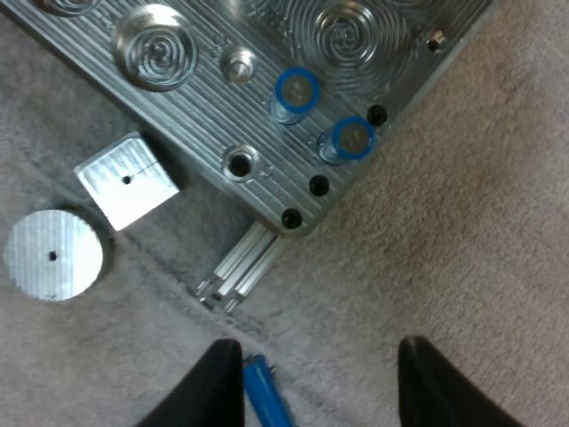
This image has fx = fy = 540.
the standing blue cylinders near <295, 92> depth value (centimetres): 22
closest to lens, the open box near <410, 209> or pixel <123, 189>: Not in view.
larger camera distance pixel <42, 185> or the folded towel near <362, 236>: Not in this picture.
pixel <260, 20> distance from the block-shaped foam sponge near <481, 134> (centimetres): Not in this picture.
